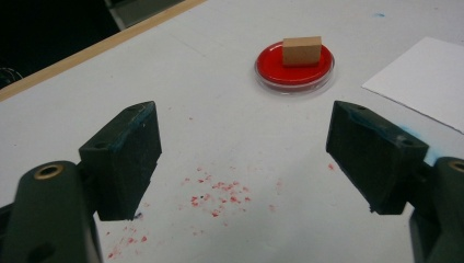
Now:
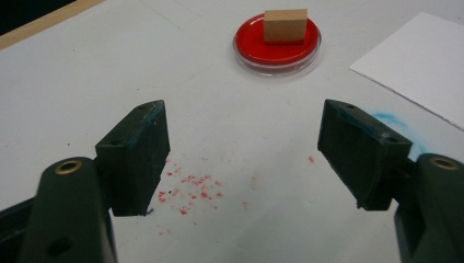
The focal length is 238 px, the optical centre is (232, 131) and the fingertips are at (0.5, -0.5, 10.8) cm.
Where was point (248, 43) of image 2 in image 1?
[269, 66]
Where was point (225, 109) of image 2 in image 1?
[249, 123]
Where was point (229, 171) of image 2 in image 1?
[255, 178]
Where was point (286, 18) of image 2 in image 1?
[302, 44]
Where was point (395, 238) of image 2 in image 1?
[410, 242]
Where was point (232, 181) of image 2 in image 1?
[259, 187]
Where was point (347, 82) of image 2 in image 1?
[360, 99]
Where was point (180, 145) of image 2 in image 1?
[209, 155]
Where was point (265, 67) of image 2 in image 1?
[284, 87]
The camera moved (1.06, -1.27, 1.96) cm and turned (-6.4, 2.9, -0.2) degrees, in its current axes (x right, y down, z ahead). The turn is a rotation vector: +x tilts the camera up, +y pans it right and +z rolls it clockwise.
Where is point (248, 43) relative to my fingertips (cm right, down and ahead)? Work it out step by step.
In image 1: (269, 66)
Lens distortion: small, but there's too little parallax to triangulate reliably
Depth by eye ≈ 22.0 cm
Right of the camera = (x − centre x) × depth / focal length = (248 − 232) × 22.0 / 238 = 1.5 cm
Down from the camera = (y − centre y) × depth / focal length = (43 − 131) × 22.0 / 238 = -8.1 cm
Offset = (right, down, depth) − fingertips = (1.5, -8.1, 22.0) − (0.5, -0.5, 10.8) = (1.0, -7.6, 11.2) cm
Between the fingers? no
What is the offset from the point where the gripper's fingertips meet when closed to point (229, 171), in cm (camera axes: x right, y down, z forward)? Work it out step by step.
In image 1: (255, 178)
Lens distortion: small
Without the rotation = (255, 178) rotated by (6.4, -2.9, 0.2) degrees = (243, 151)
Shift in y = 151 − 171 = -20 px
Pixels from centre = 151 − 131 = 20 px
Depth = (focal length × move down − pixels from centre × move ahead) / shift = (238 × (-1.27) − 20 × 1.96) / (-20) = (-302.26 − 39.2) / (-20) = -341.46 / (-20) = 17.1 cm
Right of the camera = (x − centre x) × depth / focal length = (229 − 232) × 17.1 / 238 = -0.2 cm
Down from the camera = (y − centre y) × depth / focal length = (171 − 131) × 17.1 / 238 = 2.9 cm
Offset = (right, down, depth) − fingertips = (-0.2, 2.9, 17.1) − (0.5, -0.5, 10.8) = (-0.7, 3.4, 6.3) cm
Between the fingers? no
